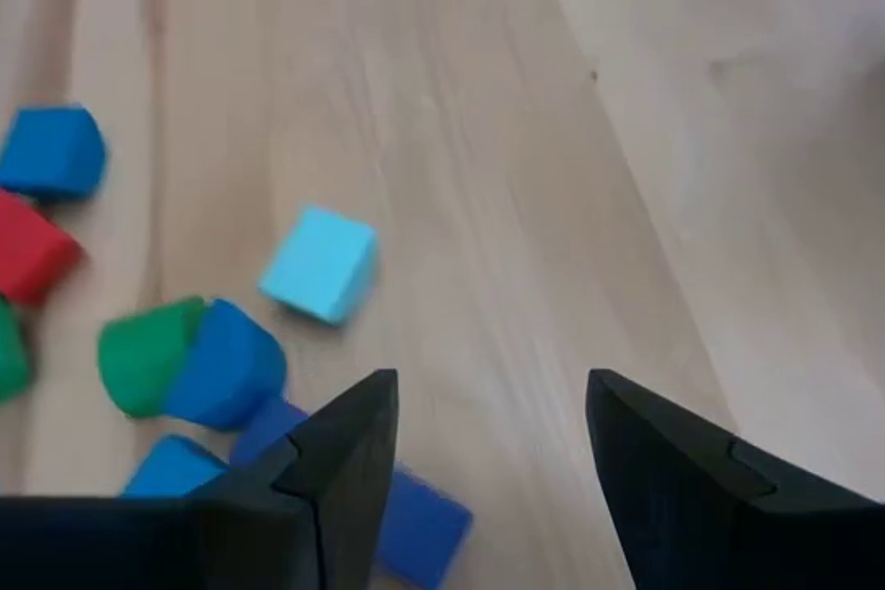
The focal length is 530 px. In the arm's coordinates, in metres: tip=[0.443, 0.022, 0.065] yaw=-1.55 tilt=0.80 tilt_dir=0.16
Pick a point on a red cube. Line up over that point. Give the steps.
Red cube: at (10, 243)
Where the gripper would land: (505, 444)
Offset right in the picture ≈ -0.178 m
Offset up in the picture ≈ 0.072 m
Picture right, in the arm's axes = (cos(yaw), sin(yaw)) = (cos(-1.55), sin(-1.55)) = (0.021, -1.000)
Picture up, in the arm's axes = (-sin(yaw), cos(yaw)) = (1.000, 0.021)
Move = offset right × picture right + offset up × picture up = -0.178 × (0.021, -1.000) + 0.072 × (1.000, 0.021) = (0.068, 0.180) m
Goal = tip + move = (0.443, 0.022) + (0.068, 0.180) = (0.511, 0.202) m
Length of the move = √(0.068² + 0.180²) = 0.192 m
Already lined up (within 0.02 m)? 0.192 ≥ 0.02, so no
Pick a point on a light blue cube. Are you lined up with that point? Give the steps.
Light blue cube: at (318, 261)
Where the gripper would land: (505, 444)
Offset right in the picture ≈ -0.061 m
Offset up in the picture ≈ 0.060 m
Picture right, in the arm's axes = (cos(yaw), sin(yaw)) = (cos(-1.55), sin(-1.55)) = (0.021, -1.000)
Picture up, in the arm's axes = (-sin(yaw), cos(yaw)) = (1.000, 0.021)
Move = offset right × picture right + offset up × picture up = -0.061 × (0.021, -1.000) + 0.060 × (1.000, 0.021) = (0.059, 0.062) m
Goal = tip + move = (0.443, 0.022) + (0.059, 0.062) = (0.502, 0.084) m
Length of the move = √(0.059² + 0.062²) = 0.086 m
Lined up (within 0.02 m)? 0.086 ≥ 0.02, so no
